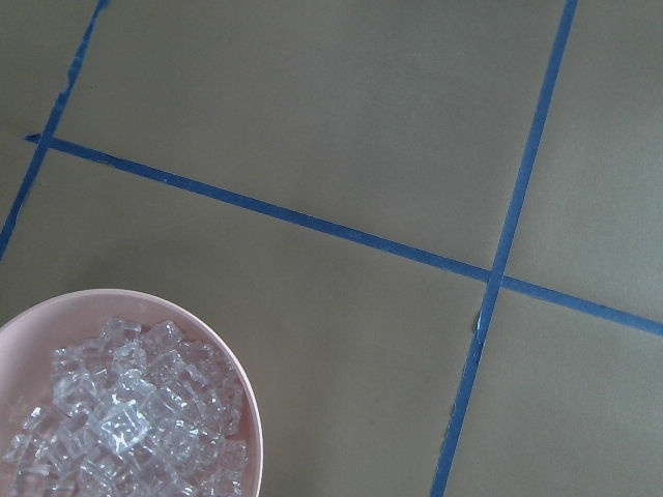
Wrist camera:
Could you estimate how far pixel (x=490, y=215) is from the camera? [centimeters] 39.9
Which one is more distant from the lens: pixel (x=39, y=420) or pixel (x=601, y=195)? pixel (x=601, y=195)
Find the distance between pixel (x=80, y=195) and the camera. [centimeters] 40.9
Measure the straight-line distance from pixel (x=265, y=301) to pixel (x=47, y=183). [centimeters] 21.6
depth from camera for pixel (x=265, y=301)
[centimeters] 39.3
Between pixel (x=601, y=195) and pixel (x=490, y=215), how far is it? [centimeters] 9.4
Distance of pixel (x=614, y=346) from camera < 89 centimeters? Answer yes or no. Yes.
